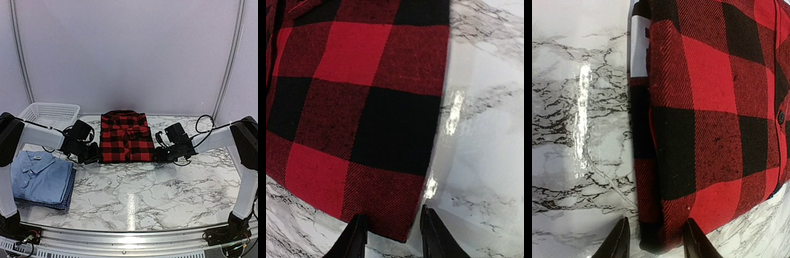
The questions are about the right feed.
- Before grasping the plaid shirt at pixel (715,107), what lateral and vertical alignment move is needed, in inches? Positive means right and up.
= (+1.2, +2.4)
- Let me know the depth of the plaid shirt at pixel (715,107). I need it in inches.
= 3.6
